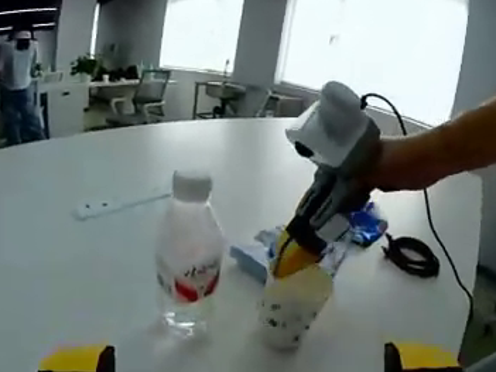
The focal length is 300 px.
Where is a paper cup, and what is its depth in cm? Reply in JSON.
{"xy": [293, 300], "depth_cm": 26.6}
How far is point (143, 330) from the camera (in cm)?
29.0
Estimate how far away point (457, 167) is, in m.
0.244
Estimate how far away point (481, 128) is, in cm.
21.8
